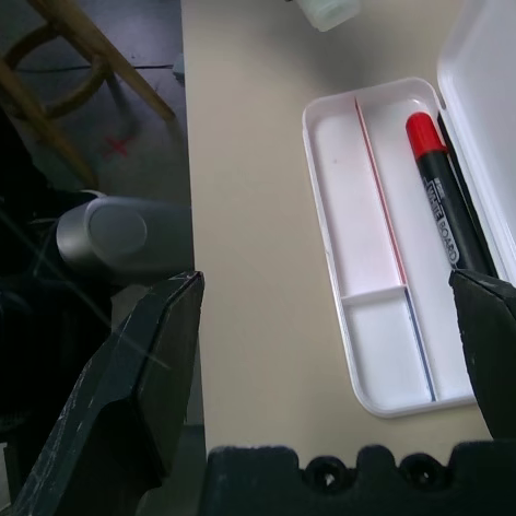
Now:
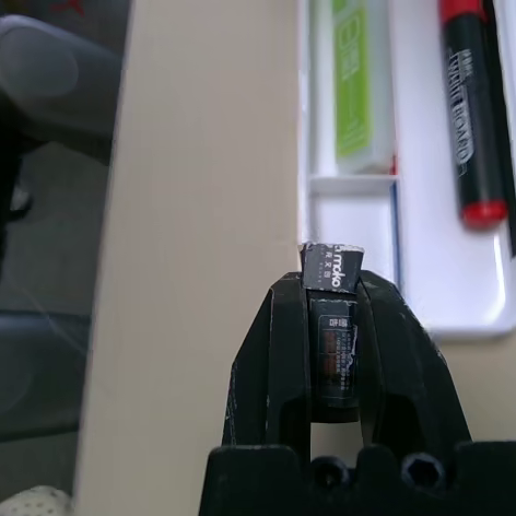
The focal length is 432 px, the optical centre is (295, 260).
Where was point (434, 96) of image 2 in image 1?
[423, 214]
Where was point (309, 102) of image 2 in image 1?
[331, 238]
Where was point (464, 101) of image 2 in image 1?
[444, 216]
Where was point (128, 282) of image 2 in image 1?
[224, 400]
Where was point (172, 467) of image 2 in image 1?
out of view
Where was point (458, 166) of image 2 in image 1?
[452, 266]
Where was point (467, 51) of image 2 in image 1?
[437, 179]
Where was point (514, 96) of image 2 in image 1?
[482, 205]
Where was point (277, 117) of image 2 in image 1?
[309, 254]
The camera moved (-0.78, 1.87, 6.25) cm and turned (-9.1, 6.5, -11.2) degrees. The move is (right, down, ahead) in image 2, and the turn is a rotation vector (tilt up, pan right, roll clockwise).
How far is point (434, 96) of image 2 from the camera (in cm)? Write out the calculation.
In image 1: (423, 214)
Lens distortion: small
Corrected for the turn = (423, 214) rotated by (9.1, -6.5, 11.2) degrees = (387, 167)
Disparity in y = 167 - 96 = 71 px
Pixels from centre = 167 - 260 = -93 px
Depth = (focal length * move down - pixels from centre * move ahead) / disparity = (432 * 1.87 - (-93) * 6.25) / 71 = (807.84 - (-581.25)) / 71 = 1389.09 / 71 = 19.6 cm
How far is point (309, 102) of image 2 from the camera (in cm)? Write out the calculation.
In image 1: (331, 238)
Lens distortion: small
Corrected for the turn = (331, 238) rotated by (9.1, -6.5, 11.2) degrees = (293, 171)
Disparity in y = 171 - 102 = 69 px
Pixels from centre = 171 - 260 = -89 px
Depth = (focal length * move down - pixels from centre * move ahead) / disparity = (432 * 1.87 - (-89) * 6.25) / 69 = (807.84 - (-556.25)) / 69 = 1364.09 / 69 = 19.8 cm
